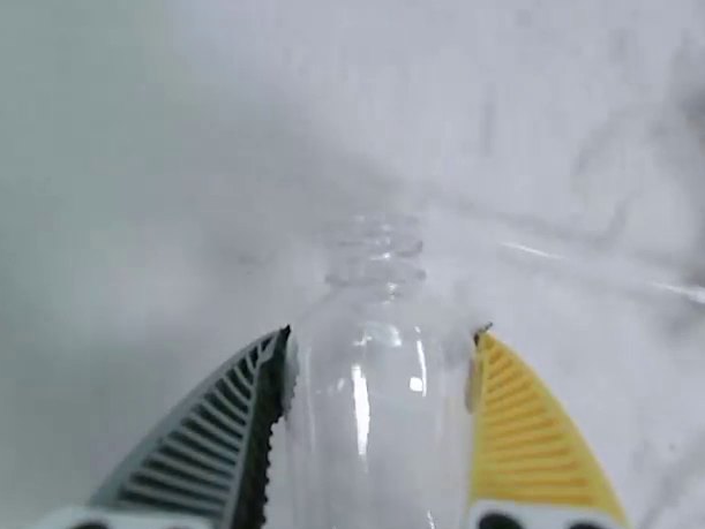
depth of the spot at x=175, y=368: 17.0 cm
the spot at x=200, y=446 or the spot at x=387, y=201 farther away: the spot at x=387, y=201
the spot at x=487, y=152 camera distance: 14.8 cm
the spot at x=387, y=201 distance from the spot at x=487, y=152: 3.1 cm
nearer of the spot at x=201, y=508 and the spot at x=249, y=367: the spot at x=201, y=508
the spot at x=265, y=402 distance from viewpoint: 10.9 cm
